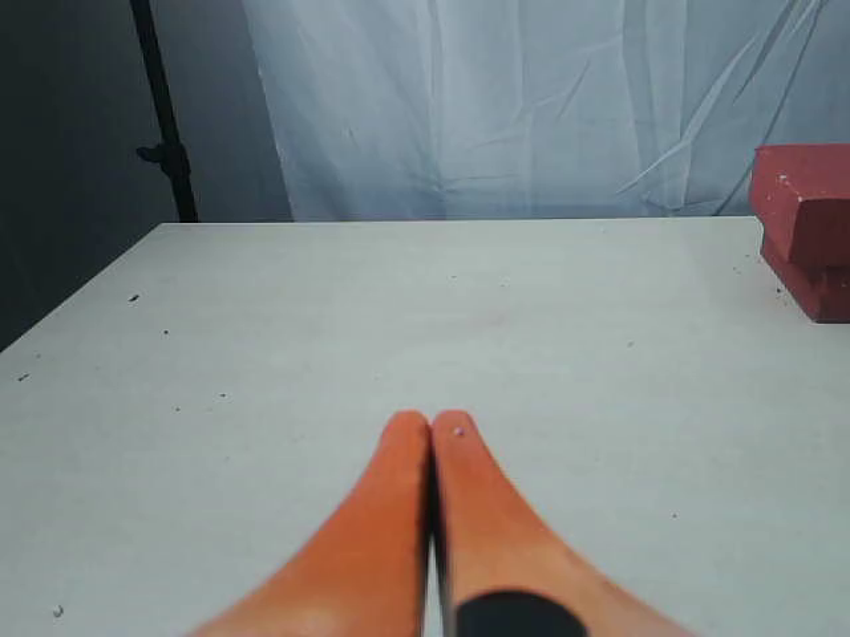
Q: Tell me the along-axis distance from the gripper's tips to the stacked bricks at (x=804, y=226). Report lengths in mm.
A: 344 millimeters
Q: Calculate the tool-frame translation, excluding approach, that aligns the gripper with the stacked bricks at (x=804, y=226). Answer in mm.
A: Right by 263 millimeters and down by 48 millimeters
